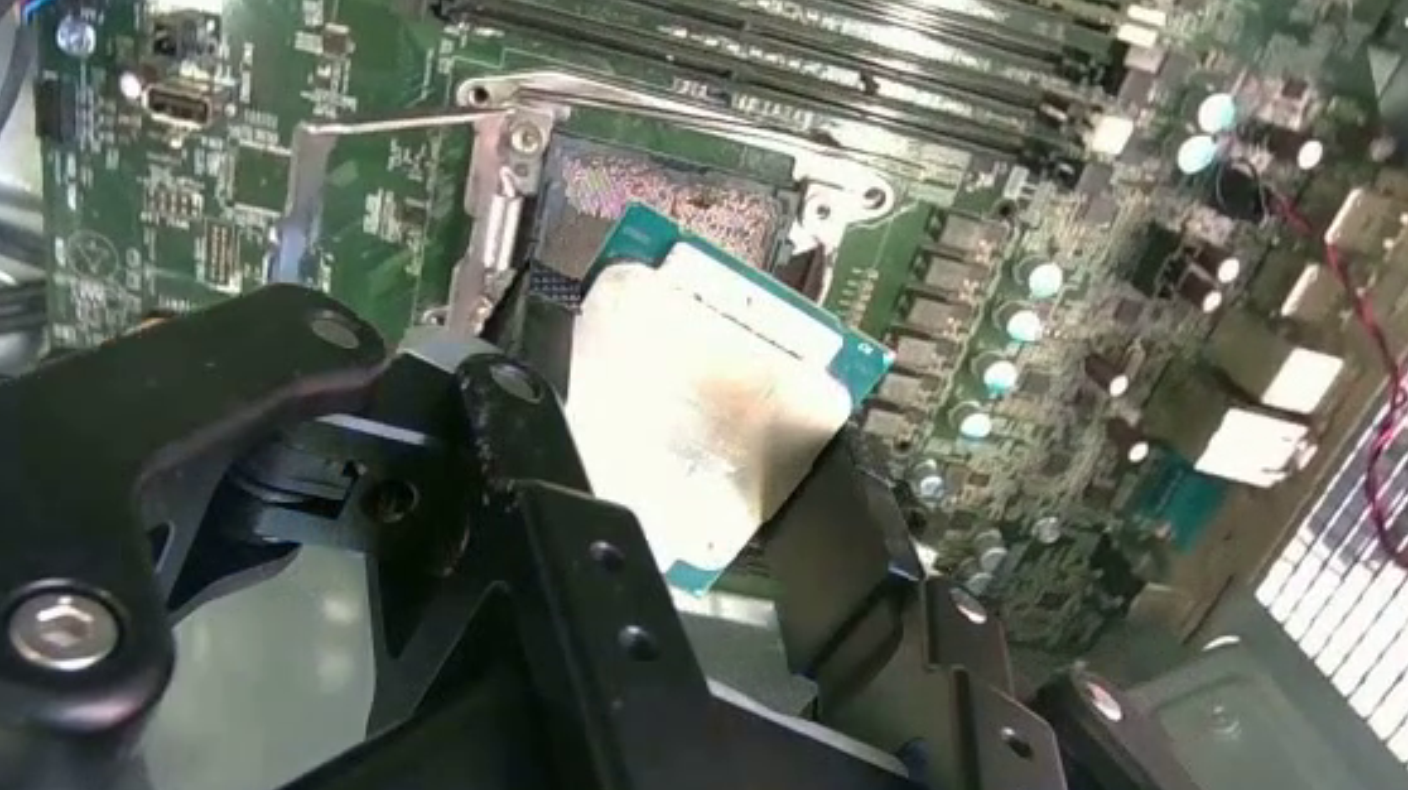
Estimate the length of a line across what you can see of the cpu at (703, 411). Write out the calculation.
True span ~ 4.3 cm
Opposite edges: (574, 322), (802, 481)
Apparent span = sqrt((802 - 574)**2 + (481 - 322)**2) = 278 px
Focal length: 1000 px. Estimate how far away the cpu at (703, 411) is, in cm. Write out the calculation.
Distance from the camera = focal length * true span / apparent span = 1000 * 4.3 / 278 = 15.5 cm
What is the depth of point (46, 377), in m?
0.082
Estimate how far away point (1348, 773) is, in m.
0.207
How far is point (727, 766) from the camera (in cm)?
7.4
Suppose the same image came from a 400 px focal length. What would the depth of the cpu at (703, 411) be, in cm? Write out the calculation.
Distance from the camera = focal length * true span / apparent span = 400 * 4.3 / 278 = 6.2 cm
